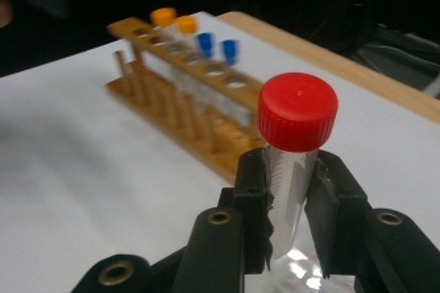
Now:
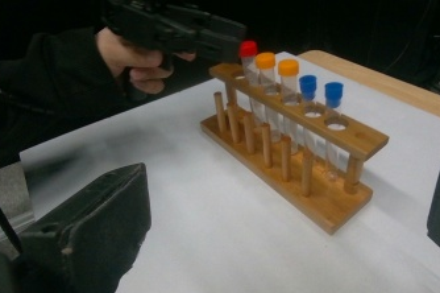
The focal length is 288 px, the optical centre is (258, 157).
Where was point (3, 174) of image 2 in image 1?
out of view
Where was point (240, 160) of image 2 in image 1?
[149, 122]
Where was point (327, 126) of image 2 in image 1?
[227, 84]
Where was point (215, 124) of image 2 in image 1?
[121, 87]
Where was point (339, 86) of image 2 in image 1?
[232, 43]
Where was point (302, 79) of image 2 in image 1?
[200, 37]
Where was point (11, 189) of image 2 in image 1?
out of view
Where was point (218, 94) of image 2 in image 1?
[117, 53]
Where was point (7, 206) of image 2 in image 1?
out of view
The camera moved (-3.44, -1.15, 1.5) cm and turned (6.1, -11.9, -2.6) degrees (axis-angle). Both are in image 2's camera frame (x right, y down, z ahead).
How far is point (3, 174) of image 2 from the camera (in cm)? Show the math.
Same point in image 1: out of view, so can't triangulate
Estimated depth ≈ 135.4 cm
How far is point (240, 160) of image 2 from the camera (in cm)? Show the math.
Same point in image 1: (149, 122)
Lens distortion: small
Corrected for the turn = (149, 122) rotated by (-6.1, 11.9, 2.6) degrees = (215, 151)
Shift in x = 215 − 240 = -25 px
Pixels from centre = 215 − 258 = -43 px
Depth = (focal length × move right − pixels from centre × move ahead) / shift = (288 × (-3.44) − (-43) × 1.5) / (-25) = (-990.72 − (-64.5)) / (-25) = -926.22 / (-25) = 37.0 cm
